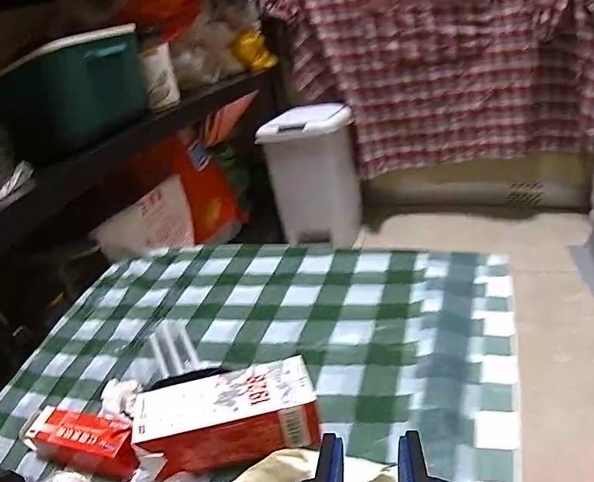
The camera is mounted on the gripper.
Relative to the camera, is the spot at column 493, row 93 nearer than the spot at column 582, row 444? Answer in JSON.
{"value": false}

How much more depth does the spot at column 364, row 63 have than the spot at column 259, row 427 in m? Answer in JSON.
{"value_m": 0.854}

What's the depth of the spot at column 162, row 322 in this frame in m? Answer in JSON.
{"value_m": 0.455}

Report the depth value at the spot at column 141, row 278. Use m. Answer in JSON.
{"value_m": 0.552}

I want to know how far the spot at column 235, row 248 is from the camera. Use m. Answer in JSON.
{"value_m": 0.567}

